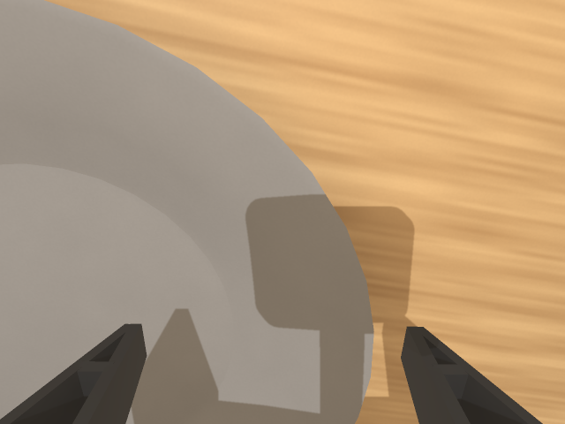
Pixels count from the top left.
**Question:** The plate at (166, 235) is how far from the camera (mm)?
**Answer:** 144mm

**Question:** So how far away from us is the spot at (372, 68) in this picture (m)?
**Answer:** 0.127m

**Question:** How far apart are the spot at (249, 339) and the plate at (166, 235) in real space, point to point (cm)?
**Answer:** 5.2cm

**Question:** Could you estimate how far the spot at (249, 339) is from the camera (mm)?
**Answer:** 161mm

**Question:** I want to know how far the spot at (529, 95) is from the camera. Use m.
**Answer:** 0.132m

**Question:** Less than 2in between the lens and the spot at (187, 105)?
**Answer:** No

